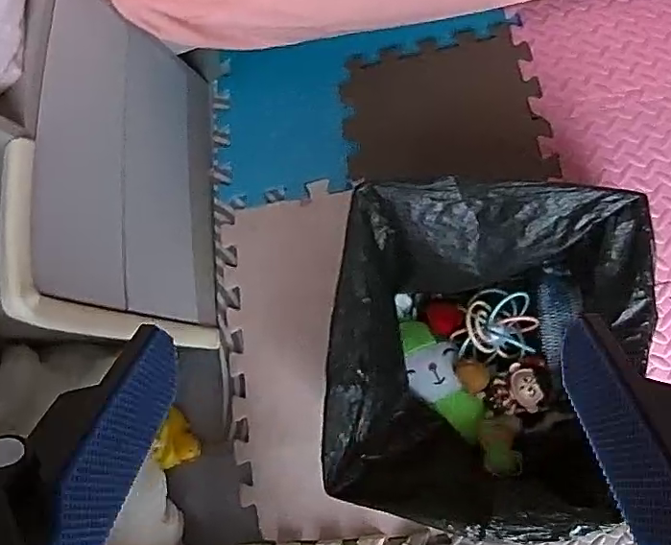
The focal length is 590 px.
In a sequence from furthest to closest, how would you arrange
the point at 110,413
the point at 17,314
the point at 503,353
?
the point at 503,353
the point at 17,314
the point at 110,413

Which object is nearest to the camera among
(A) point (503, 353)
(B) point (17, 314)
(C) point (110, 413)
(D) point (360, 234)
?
(C) point (110, 413)

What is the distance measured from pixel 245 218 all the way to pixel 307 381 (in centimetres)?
28.1

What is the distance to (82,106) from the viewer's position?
2.240ft

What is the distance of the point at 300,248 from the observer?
911 millimetres

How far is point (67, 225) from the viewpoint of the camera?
633 millimetres

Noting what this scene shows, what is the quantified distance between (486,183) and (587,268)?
0.150 meters

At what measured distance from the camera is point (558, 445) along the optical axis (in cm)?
62.8

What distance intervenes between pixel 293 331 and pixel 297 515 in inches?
11.23

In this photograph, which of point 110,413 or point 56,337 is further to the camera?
point 56,337

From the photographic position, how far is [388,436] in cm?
66.1

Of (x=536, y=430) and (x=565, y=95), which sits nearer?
(x=536, y=430)

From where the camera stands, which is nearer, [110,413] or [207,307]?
[110,413]

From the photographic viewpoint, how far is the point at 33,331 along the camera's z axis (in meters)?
0.707

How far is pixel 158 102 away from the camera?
0.861 metres

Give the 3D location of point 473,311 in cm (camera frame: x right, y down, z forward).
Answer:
(17.1, 5.1, 72.5)

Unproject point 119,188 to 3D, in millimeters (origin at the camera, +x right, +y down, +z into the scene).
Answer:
(-288, -104, 746)

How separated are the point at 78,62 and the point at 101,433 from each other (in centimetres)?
71.9

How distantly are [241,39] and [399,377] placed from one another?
0.543 metres

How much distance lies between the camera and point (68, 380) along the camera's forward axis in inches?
30.18

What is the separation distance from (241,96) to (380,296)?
515mm

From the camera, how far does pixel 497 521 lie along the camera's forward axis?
1.780ft

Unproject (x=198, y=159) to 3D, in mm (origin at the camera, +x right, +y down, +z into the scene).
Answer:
(-231, -184, 963)
